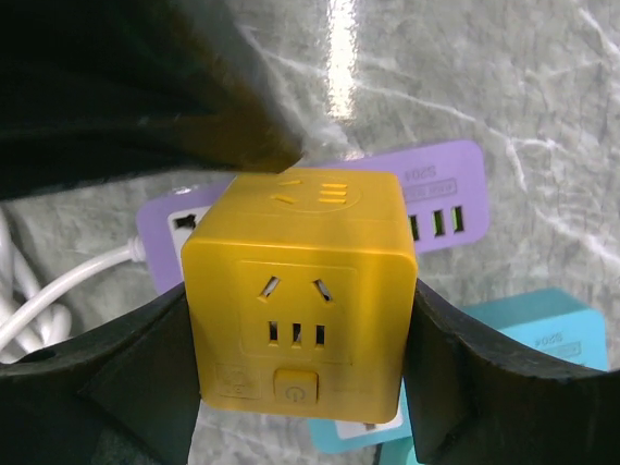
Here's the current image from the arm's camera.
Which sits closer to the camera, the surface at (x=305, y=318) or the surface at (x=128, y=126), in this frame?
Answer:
Of the two, the surface at (x=305, y=318) and the surface at (x=128, y=126), the one nearest the camera is the surface at (x=128, y=126).
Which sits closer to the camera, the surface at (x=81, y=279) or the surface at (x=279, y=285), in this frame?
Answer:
Of the two, the surface at (x=81, y=279) and the surface at (x=279, y=285), the one nearest the camera is the surface at (x=279, y=285).
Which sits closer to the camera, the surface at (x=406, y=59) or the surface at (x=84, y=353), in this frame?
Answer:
Of the two, the surface at (x=406, y=59) and the surface at (x=84, y=353), the one nearest the camera is the surface at (x=84, y=353).
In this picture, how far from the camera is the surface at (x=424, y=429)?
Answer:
In this image, the depth of the surface at (x=424, y=429) is roughly 10.2 centimetres.
